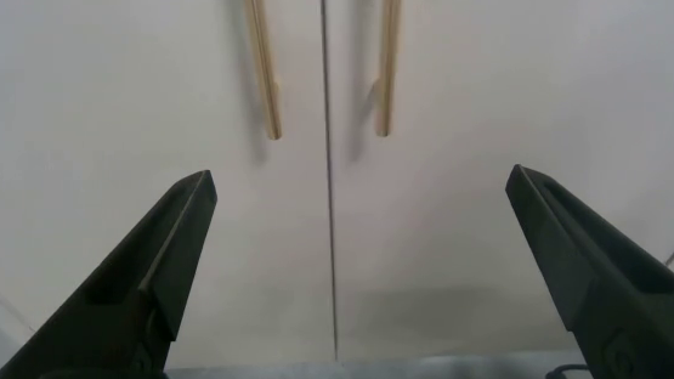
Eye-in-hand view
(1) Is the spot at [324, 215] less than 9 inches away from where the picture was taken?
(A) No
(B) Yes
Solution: (A) No
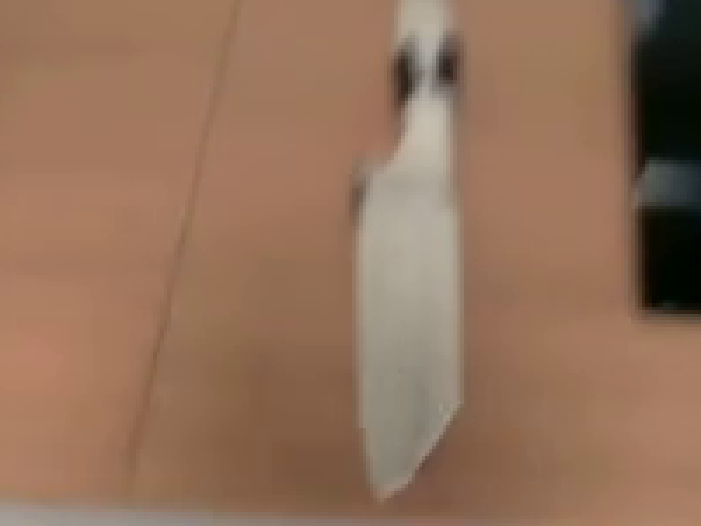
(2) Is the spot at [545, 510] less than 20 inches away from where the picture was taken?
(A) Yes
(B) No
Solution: (A) Yes
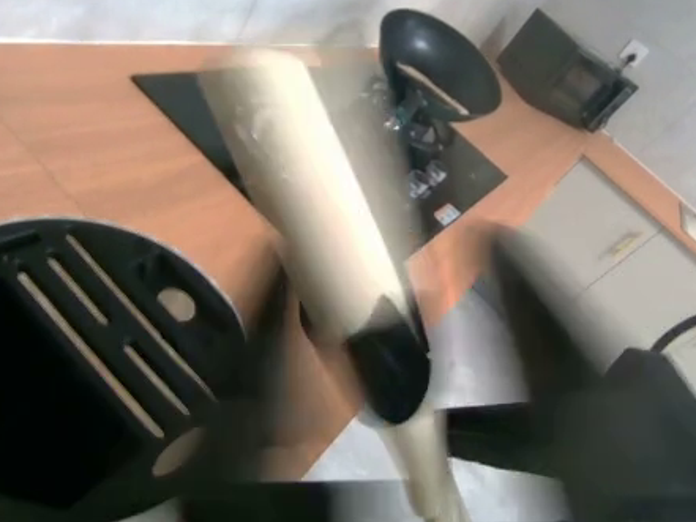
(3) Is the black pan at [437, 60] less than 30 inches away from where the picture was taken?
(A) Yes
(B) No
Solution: (B) No
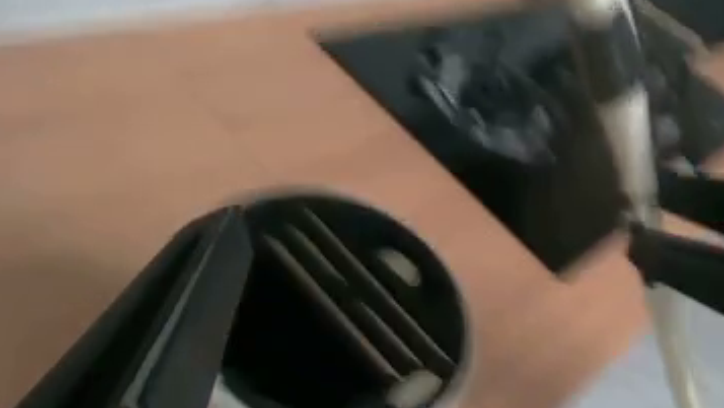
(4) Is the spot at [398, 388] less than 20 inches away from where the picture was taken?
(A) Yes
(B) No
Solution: (A) Yes
